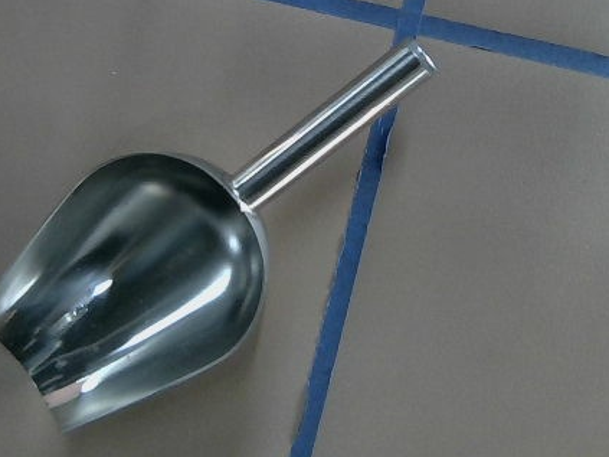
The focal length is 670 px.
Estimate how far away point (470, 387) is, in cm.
31.0
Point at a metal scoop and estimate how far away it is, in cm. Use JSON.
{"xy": [141, 287], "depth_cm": 29.7}
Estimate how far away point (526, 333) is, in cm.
30.9
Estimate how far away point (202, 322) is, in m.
0.294
